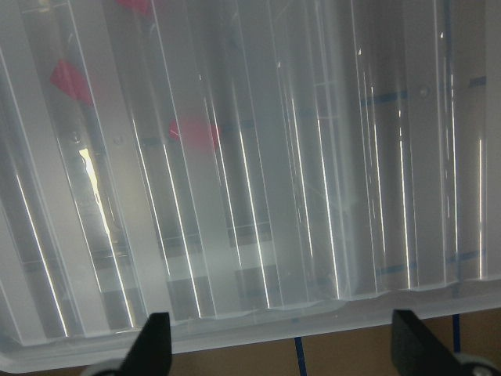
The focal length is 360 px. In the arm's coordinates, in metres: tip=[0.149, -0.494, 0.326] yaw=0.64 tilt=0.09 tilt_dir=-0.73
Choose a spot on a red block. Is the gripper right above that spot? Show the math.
Red block: at (66, 77)
Going straight down, the gripper lands at: (263, 222)
Offset right in the image: about -0.153 m
Offset up in the image: about 0.124 m
Image right, in the arm's axes = (cos(yaw), sin(yaw)) = (cos(0.64), sin(0.64)) = (0.802, 0.597)
Image up, in the arm's axes = (-sin(yaw), cos(yaw)) = (-0.597, 0.802)
Move = offset right * image right + offset up * image up = -0.153 * (0.802, 0.597) + 0.124 * (-0.597, 0.802) = (-0.197, 0.008) m
Goal = tip + move = (0.149, -0.494) + (-0.197, 0.008) = (-0.048, -0.486) m
Distance to move = sqrt((-0.197)^2 + 0.008^2) = 0.197 m
Lined up (within 0.02 m)? 0.197 >= 0.02, so no
